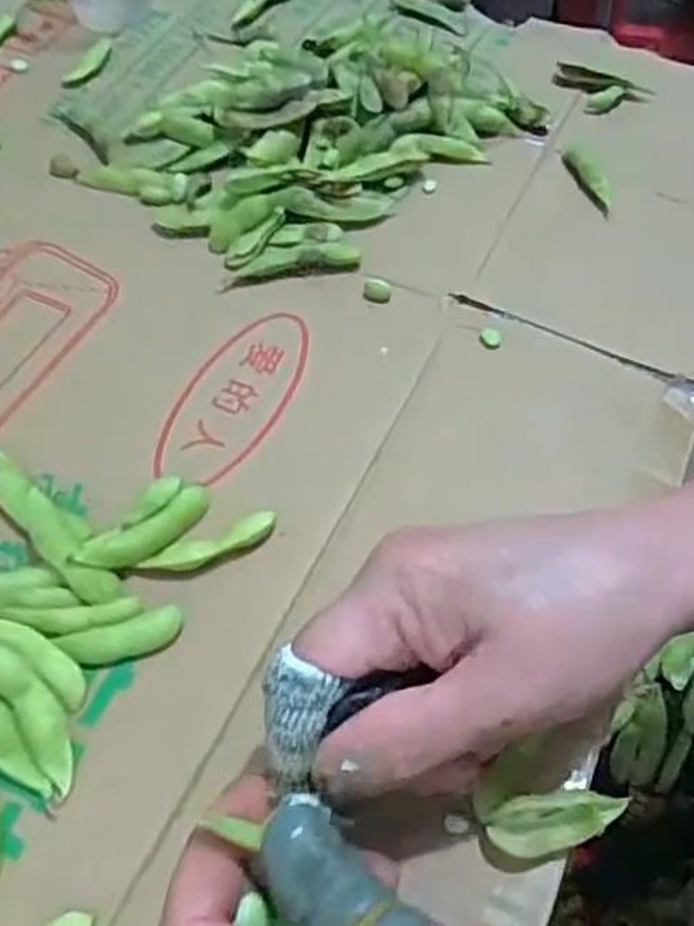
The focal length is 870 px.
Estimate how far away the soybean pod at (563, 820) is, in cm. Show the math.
Edges: (482, 826), (628, 803)
True size ≈ 4.5 cm
Apparent size = sqrt((628 - 482)^2 + (826 - 803)^2) = 148 px
Distance = focal length * true size / apparent size = 870 * 4.5 / 148 = 26.5 cm
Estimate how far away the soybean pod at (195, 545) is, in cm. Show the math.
Edges: (135, 571), (275, 515)
True size ≈ 5.4 cm
Apparent size = sqrt((275 - 135)^2 + (571 - 515)^2) = 151 px
Distance = focal length * true size / apparent size = 870 * 5.4 / 151 = 31.1 cm
